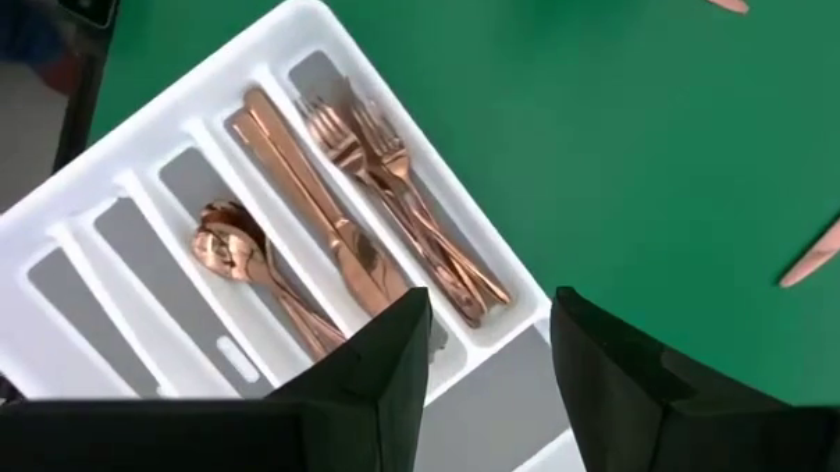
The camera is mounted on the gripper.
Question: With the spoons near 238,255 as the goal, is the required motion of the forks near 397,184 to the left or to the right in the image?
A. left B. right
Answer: A. left

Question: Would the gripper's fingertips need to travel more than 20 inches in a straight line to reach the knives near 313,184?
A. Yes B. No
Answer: B. No

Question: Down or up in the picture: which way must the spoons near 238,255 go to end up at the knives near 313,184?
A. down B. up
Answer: B. up

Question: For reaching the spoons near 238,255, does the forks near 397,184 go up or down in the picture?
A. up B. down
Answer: B. down

